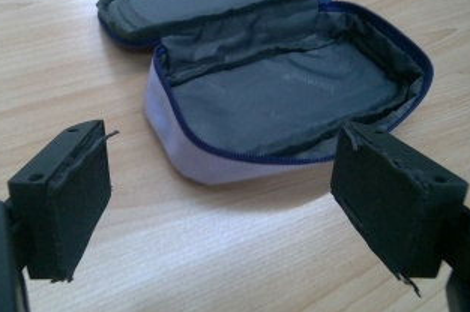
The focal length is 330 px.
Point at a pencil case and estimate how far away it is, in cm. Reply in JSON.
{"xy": [280, 63], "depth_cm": 28.4}
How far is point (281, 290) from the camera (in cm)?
19.1
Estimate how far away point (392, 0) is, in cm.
37.5
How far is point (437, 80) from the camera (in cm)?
30.6
